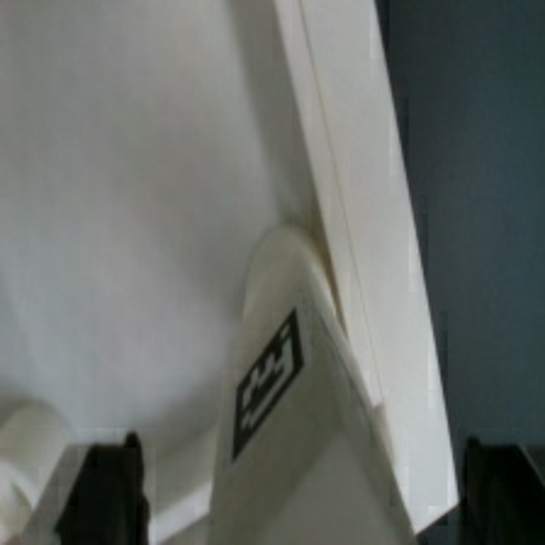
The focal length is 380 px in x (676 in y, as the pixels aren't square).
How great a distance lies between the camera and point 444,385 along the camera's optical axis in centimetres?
17.1

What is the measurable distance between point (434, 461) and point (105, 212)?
137mm

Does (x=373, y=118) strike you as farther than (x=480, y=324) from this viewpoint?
No

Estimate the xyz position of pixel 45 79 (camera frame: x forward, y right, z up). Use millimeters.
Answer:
(143, -86, 40)

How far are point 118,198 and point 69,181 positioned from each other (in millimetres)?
19

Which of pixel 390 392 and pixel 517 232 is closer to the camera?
pixel 390 392

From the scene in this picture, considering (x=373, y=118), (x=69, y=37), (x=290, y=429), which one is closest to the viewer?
(x=290, y=429)

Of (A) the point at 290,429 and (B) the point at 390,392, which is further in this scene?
(B) the point at 390,392

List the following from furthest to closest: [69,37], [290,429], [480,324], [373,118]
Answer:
[480,324] > [69,37] > [373,118] > [290,429]

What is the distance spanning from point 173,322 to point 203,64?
60 mm

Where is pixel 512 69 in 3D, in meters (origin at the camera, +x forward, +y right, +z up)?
(0.149, 0.091, 0.043)

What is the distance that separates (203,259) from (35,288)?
0.225ft

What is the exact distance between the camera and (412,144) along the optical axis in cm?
15.3

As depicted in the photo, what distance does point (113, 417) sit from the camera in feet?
0.550

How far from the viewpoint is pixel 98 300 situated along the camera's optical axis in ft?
0.521

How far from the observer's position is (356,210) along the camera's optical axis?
0.415 ft

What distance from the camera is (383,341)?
13.5cm

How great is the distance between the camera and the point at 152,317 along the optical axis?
161 millimetres

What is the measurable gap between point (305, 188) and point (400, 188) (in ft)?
0.131

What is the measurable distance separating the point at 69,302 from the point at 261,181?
0.084 meters

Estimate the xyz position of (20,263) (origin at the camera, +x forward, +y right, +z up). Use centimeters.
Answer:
(15.5, -10.3, 0.1)

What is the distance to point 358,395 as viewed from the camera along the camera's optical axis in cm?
8.8

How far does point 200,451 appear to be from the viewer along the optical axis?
0.168m
